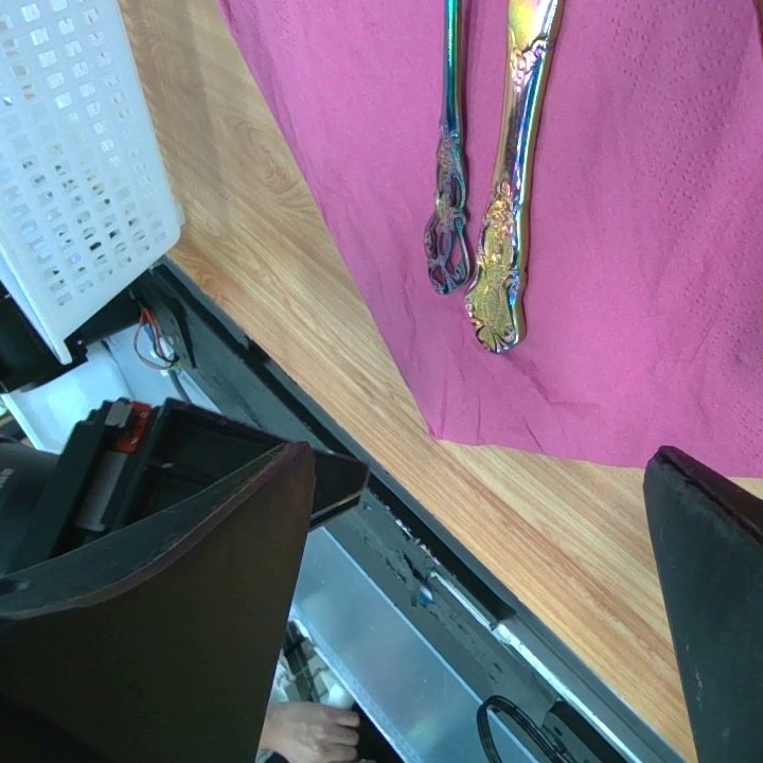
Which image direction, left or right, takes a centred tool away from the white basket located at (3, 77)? Right
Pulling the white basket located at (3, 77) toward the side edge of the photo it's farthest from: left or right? Right
